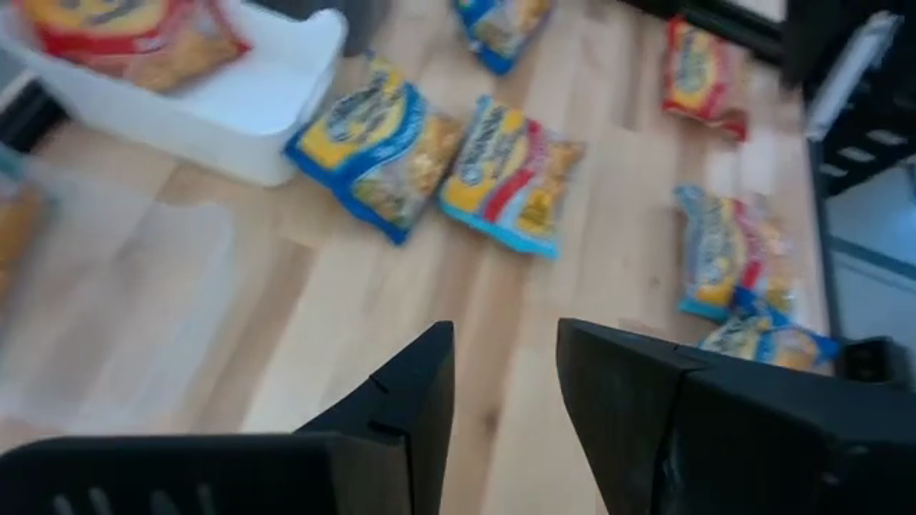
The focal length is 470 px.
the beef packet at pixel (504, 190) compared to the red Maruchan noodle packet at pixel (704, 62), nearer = beef packet
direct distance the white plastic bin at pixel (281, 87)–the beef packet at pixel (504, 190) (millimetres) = 225
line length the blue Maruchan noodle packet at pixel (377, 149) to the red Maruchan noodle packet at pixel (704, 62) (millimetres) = 442
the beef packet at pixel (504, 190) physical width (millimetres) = 101
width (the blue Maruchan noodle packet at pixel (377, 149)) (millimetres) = 105
